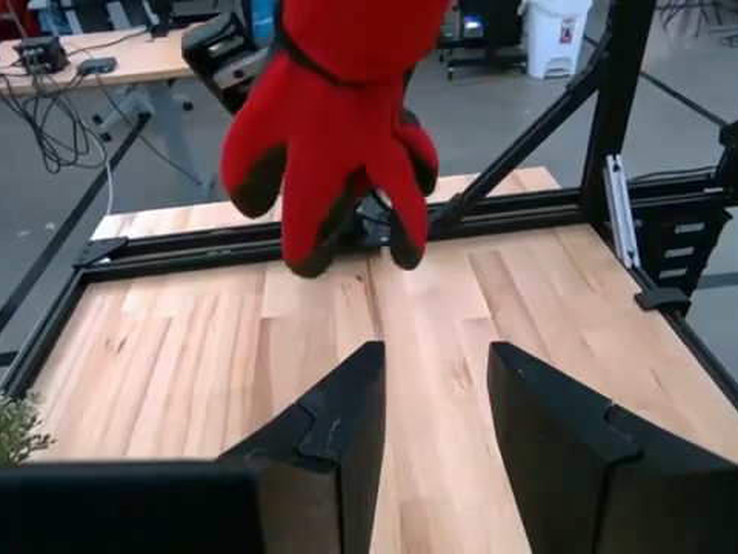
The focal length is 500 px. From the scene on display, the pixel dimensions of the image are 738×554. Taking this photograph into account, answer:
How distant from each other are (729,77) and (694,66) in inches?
11.96

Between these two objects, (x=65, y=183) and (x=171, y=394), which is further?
(x=65, y=183)

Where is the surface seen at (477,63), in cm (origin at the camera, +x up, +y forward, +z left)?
(173.8, 402.3, -88.7)

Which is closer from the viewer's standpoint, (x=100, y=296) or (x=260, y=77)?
(x=260, y=77)

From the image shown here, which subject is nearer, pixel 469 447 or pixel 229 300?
pixel 469 447

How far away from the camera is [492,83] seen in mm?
3745

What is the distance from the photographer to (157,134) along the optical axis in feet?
10.976

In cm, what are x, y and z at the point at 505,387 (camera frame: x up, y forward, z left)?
(-2.0, 9.1, -2.5)

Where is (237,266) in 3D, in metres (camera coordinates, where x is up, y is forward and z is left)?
(0.014, 0.716, 0.185)

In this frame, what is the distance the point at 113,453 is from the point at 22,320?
192.3cm

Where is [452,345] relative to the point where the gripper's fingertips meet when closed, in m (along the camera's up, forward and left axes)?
(-0.058, 0.453, -0.080)

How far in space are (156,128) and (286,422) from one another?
378.8cm

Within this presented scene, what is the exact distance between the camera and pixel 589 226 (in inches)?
28.32

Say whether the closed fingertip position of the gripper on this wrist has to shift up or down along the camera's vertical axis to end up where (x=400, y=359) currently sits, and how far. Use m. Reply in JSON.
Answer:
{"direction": "down", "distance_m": 0.071}

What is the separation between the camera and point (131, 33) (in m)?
2.302

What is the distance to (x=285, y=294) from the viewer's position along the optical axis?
657 millimetres

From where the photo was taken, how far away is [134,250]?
2.450 feet

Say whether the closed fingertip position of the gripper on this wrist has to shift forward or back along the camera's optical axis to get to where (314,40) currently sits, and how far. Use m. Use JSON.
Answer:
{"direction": "forward", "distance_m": 0.082}

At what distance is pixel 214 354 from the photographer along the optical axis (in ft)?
1.919

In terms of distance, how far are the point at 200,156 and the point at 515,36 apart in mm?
2650

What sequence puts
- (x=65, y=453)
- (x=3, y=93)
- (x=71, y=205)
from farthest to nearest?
1. (x=71, y=205)
2. (x=3, y=93)
3. (x=65, y=453)

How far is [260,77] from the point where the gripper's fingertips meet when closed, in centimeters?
16.2

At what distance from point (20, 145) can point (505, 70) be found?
11.728 ft

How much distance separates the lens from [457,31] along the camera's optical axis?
4.211 m

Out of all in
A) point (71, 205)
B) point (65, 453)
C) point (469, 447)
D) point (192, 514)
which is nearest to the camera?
point (192, 514)

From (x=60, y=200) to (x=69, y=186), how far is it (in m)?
0.160

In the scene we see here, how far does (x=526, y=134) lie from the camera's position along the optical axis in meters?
0.640
